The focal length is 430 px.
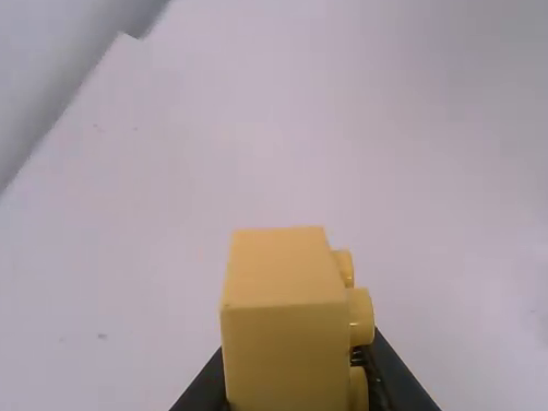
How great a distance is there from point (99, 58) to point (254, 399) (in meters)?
0.429

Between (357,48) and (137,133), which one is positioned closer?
(357,48)

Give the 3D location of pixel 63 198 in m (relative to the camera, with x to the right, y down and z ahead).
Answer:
(-0.175, -0.006, 0.365)

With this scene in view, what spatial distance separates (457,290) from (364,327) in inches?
7.00

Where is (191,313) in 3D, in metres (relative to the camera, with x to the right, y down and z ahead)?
(-0.054, 0.071, 0.285)

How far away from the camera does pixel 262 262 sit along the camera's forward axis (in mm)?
74

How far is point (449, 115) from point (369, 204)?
7.4cm

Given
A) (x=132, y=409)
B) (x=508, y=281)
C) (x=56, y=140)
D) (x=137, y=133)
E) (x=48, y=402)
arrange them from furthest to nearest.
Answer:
1. (x=56, y=140)
2. (x=137, y=133)
3. (x=48, y=402)
4. (x=132, y=409)
5. (x=508, y=281)

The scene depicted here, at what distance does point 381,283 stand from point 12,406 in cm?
28.2

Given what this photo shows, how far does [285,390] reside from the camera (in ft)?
0.205

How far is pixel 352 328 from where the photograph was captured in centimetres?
7.1

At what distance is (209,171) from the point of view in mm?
314

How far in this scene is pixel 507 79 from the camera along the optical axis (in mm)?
246

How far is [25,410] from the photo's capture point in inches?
12.44

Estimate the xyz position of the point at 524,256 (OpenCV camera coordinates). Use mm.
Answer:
(132, 27, 216)

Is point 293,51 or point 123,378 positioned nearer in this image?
point 123,378

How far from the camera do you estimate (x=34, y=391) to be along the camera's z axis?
0.318 metres

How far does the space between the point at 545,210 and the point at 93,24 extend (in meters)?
0.398

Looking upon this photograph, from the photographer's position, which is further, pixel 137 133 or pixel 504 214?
pixel 137 133

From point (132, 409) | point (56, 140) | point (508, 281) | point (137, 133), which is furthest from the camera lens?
point (56, 140)

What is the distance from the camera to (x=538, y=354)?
7.95 inches

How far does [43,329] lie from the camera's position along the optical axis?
0.332 m

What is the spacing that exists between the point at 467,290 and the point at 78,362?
26.6 cm
